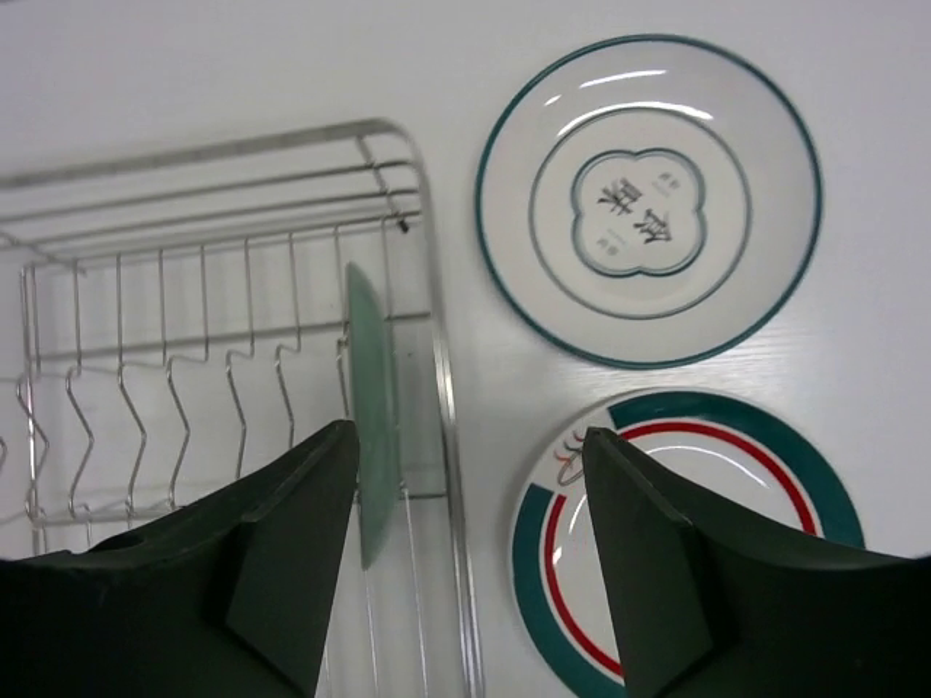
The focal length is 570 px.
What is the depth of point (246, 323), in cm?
38.1
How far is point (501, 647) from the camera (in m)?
0.35
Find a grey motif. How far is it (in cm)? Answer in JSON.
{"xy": [648, 197], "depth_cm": 35.6}
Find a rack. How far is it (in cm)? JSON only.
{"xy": [218, 291], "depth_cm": 38.4}
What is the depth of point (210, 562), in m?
0.07
